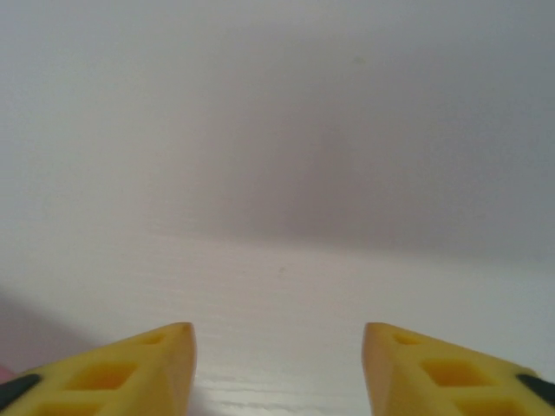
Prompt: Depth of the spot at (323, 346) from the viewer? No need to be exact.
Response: Approximately 152 millimetres

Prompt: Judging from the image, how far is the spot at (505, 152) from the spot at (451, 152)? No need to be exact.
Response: Approximately 24 millimetres

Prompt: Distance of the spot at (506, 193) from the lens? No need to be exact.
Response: Approximately 152 millimetres

